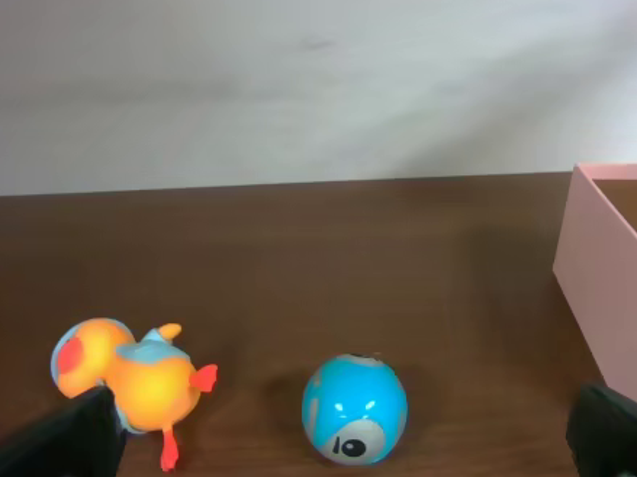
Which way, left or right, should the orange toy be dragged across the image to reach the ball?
right
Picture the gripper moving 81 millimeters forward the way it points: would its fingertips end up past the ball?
no
